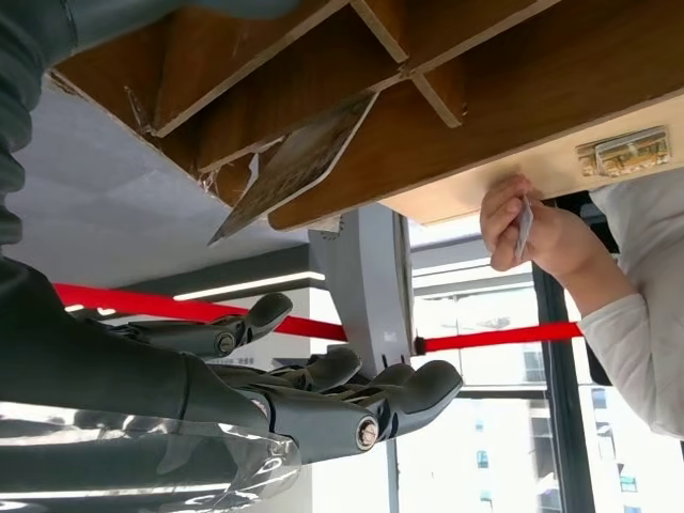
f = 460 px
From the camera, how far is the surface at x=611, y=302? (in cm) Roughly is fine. Roughly 72 cm.
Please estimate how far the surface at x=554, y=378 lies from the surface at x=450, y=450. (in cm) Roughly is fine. Somewhere around 111 cm.
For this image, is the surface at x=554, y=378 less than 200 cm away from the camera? no
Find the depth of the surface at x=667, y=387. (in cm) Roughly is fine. It's roughly 69 cm from the lens.
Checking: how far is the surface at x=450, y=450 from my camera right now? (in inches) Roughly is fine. Around 147 in.
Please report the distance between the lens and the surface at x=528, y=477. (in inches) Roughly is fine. 133 in, roughly.
